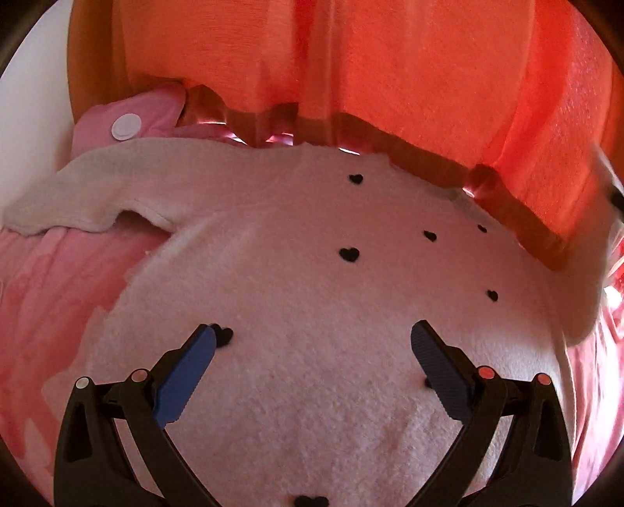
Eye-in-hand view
Input: Locate a small white fleecy sweater with one point. If it isn't there, say 'NOT_FOUND'.
Output: (296, 273)
Input: Locate a white disc with one point. If it isn't there, say 'NOT_FOUND'.
Output: (129, 121)
Input: Locate the orange curtain and estimate the distance from the camera (mm). If it isn't there, say 'NOT_FOUND'.
Output: (390, 70), 218 millimeters
